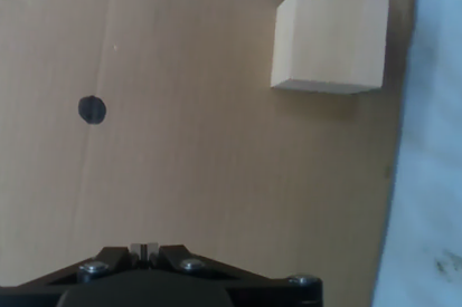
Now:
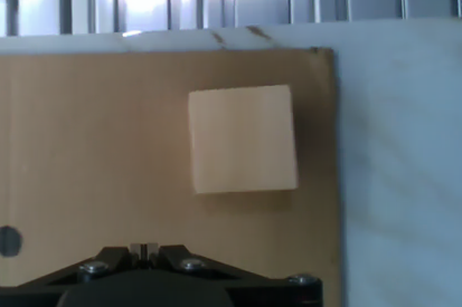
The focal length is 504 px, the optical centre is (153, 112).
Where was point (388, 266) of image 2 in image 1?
[431, 184]
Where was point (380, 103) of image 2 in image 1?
[450, 38]
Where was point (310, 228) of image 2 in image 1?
[368, 140]
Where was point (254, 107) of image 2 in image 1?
[354, 9]
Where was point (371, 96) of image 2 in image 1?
[443, 31]
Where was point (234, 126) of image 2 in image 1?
[333, 23]
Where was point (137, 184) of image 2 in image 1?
[217, 77]
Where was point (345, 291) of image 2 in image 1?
[389, 201]
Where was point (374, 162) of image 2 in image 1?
[435, 90]
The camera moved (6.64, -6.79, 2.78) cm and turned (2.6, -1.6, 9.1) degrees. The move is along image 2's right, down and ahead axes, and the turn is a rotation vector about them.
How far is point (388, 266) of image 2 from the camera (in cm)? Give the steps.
Same point in image 1: (431, 184)
Lens distortion: small
Without the rotation = (431, 184) rotated by (-2.6, 1.6, -9.1) degrees = (461, 162)
Shift in y = 162 - 266 = -104 px
Pixels from centre = 162 - 112 = 50 px
Depth = (focal length * move down - pixels from centre * move ahead) / shift = (504 * (-6.79) - 50 * 2.78) / (-104) = (-3422.16 - 139) / (-104) = -3561.16 / (-104) = 34.2 cm
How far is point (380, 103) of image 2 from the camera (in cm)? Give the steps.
Same point in image 1: (450, 38)
Lens distortion: small
Without the rotation = (450, 38) rotated by (-2.6, 1.6, -9.1) degrees = (453, 13)
Shift in y = 13 - 103 = -90 px
Pixels from centre = 13 - 112 = -99 px
Depth = (focal length * move down - pixels from centre * move ahead) / shift = (504 * (-6.79) - (-99) * 2.78) / (-90) = (-3422.16 - (-275.22)) / (-90) = -3146.94 / (-90) = 35.0 cm
